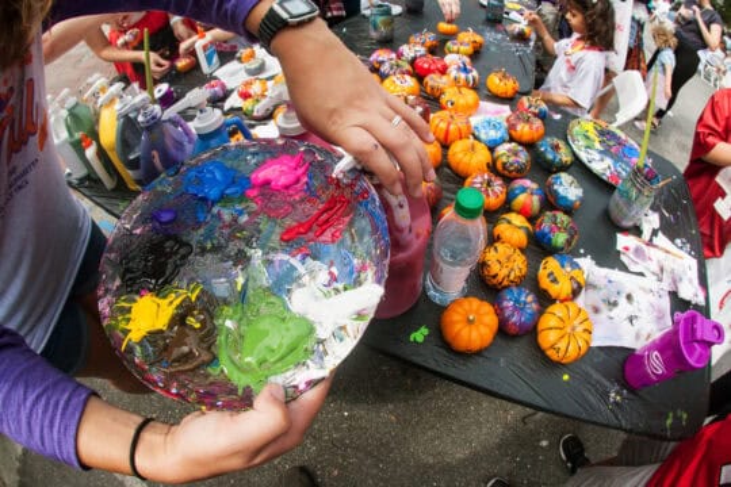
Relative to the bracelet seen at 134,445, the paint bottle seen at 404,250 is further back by 21.9 cm.
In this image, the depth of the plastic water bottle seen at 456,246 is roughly 77.8 cm.
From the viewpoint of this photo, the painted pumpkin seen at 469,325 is 75.1 cm away.
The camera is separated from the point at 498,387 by 74.1 cm.
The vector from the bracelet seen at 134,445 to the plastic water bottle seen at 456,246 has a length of 53.0 cm.
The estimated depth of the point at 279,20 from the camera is 59.6 cm.
